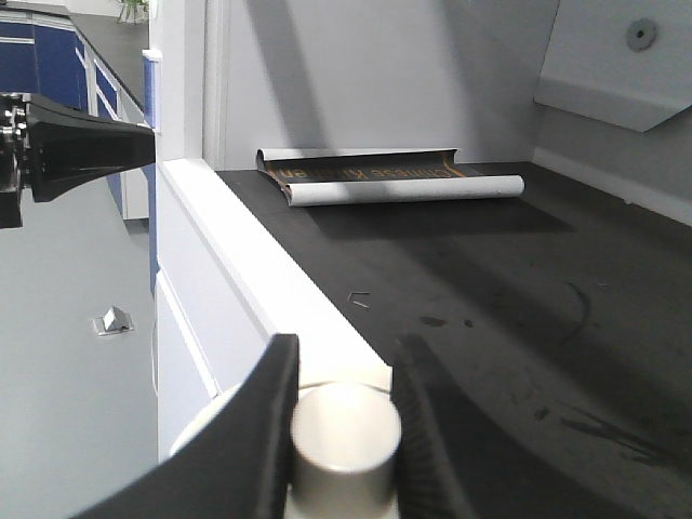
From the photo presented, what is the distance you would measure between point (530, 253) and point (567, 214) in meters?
0.22

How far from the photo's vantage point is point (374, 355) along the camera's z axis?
433 mm

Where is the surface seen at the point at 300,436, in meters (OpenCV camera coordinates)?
(-0.009, 0.037, 0.103)

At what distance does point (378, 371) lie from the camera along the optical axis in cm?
14.7

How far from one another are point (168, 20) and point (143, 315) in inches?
55.22

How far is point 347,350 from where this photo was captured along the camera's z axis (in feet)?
1.41

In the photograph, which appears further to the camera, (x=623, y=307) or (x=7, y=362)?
(x=7, y=362)

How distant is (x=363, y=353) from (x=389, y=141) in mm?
644

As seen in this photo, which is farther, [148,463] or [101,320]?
[101,320]

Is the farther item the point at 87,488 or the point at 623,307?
the point at 87,488

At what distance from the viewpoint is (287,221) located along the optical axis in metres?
0.71

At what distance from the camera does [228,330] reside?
635mm

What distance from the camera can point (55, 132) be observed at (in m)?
0.30

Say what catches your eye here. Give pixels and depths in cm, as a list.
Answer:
- dark mat (368, 170): 96.9 cm

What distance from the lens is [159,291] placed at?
1.00m

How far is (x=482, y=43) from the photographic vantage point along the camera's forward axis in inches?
39.98

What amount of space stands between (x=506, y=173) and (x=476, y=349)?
668 mm

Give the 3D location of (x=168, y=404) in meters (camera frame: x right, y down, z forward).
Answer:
(-0.343, 0.311, 1.036)
